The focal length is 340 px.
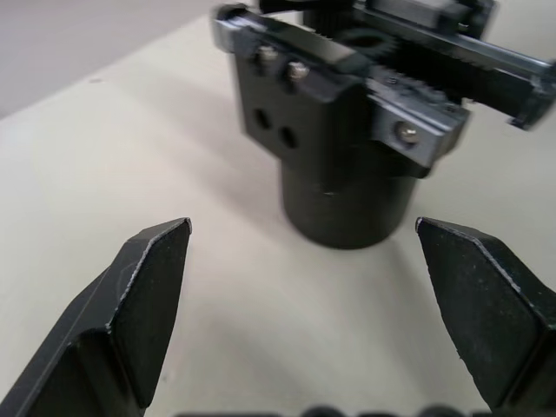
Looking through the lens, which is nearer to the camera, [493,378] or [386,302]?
[493,378]

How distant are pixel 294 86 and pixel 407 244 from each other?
0.075m

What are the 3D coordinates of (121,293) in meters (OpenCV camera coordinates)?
(-0.028, 0.016, 0.062)

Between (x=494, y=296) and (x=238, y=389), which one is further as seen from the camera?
(x=238, y=389)

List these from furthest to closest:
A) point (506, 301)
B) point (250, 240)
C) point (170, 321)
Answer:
point (250, 240) → point (170, 321) → point (506, 301)

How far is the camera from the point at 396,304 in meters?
0.102

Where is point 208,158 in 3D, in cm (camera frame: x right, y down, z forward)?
(-3.0, -2.2, 14.9)

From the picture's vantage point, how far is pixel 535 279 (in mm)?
64

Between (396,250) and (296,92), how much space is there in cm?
7.2

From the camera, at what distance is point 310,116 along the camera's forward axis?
0.217 ft

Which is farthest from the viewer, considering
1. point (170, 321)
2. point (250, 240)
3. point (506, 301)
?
point (250, 240)

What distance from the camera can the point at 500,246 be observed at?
2.82 inches

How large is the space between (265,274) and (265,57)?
6.8 centimetres

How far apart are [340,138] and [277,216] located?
6.4 cm

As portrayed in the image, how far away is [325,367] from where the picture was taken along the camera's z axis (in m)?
0.093

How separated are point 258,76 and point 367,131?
0.027 m

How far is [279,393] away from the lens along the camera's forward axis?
0.294ft

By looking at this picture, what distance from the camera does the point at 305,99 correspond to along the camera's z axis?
0.065 meters

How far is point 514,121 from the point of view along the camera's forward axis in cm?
6.8

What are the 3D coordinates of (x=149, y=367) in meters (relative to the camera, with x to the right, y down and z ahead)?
(-0.026, 0.033, 0.070)

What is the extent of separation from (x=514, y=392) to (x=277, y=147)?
69mm

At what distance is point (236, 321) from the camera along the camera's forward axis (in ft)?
0.331
